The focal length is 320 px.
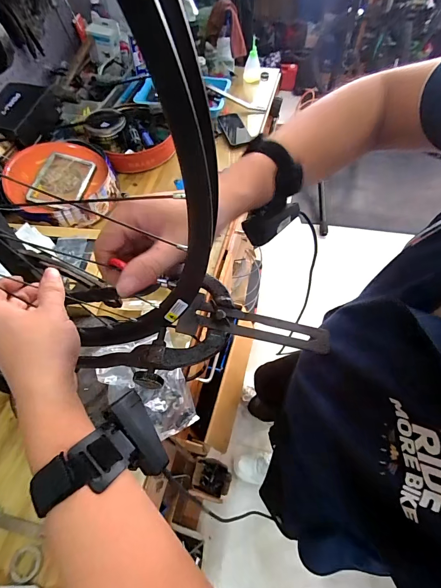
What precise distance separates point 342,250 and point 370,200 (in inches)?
13.45

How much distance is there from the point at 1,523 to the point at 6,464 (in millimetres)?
91

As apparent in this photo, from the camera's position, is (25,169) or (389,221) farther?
(389,221)

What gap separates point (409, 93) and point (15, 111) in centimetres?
104.5

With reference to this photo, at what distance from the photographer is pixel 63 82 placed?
1147 mm

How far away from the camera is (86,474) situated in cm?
20.9

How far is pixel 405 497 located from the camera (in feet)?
0.634

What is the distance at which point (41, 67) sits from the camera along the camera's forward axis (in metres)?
1.081

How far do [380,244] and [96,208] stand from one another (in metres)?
1.847

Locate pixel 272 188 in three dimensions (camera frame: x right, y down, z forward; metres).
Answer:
(0.050, -0.102, 0.311)

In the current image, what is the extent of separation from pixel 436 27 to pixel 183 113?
1.849 meters

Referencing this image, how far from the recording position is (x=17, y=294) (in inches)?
13.27

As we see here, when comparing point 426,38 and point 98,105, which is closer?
point 98,105

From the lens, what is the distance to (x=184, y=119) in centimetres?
16.6

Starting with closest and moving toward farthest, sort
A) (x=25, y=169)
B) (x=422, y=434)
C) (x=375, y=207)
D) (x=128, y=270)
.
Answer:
(x=422, y=434) → (x=128, y=270) → (x=25, y=169) → (x=375, y=207)

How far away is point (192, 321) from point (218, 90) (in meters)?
1.146

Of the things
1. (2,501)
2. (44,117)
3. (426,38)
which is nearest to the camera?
(2,501)

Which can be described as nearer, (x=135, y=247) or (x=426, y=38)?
(x=135, y=247)

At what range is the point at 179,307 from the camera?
11.44 inches

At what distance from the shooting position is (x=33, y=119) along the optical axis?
96.4cm

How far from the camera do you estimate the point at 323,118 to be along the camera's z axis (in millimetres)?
348

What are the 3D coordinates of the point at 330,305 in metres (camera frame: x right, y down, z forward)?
(0.744, 0.077, 2.153)

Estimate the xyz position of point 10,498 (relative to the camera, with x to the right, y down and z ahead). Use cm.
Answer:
(-36.0, 35.0, 54.7)
